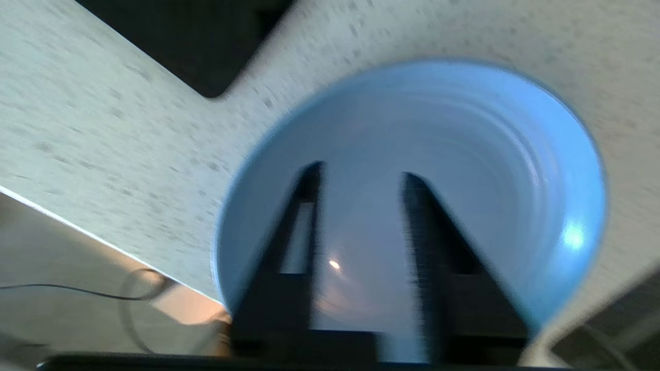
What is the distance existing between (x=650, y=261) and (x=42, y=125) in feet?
1.295

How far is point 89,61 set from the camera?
144 millimetres

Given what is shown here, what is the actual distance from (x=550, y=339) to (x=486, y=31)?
250 mm

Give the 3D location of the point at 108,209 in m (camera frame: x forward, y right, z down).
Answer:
(0.171, -0.114, 0.010)

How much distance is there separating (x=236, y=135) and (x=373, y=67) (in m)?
0.075

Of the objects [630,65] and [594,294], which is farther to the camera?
[594,294]

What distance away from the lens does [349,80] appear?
15.1 centimetres

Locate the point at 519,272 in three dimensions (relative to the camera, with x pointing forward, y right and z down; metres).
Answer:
(0.212, 0.121, 0.052)

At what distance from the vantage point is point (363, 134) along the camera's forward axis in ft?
0.562

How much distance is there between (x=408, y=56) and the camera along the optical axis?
162 mm

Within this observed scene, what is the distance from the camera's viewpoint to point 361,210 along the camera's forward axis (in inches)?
7.56

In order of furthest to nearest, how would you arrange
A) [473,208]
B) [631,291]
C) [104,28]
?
1. [631,291]
2. [473,208]
3. [104,28]

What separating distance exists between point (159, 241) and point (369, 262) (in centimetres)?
12.0

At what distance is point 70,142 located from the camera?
0.157 metres

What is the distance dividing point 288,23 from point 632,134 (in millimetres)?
210

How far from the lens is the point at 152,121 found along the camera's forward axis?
159mm

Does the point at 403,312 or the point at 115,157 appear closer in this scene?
the point at 115,157

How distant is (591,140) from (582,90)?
0.041 meters

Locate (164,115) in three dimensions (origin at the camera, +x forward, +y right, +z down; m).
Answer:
(0.159, -0.079, -0.036)

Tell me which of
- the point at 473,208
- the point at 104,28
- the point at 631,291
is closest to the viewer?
the point at 104,28

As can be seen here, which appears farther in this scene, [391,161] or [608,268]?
[608,268]

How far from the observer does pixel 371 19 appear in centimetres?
15.4

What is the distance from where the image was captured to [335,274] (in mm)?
206
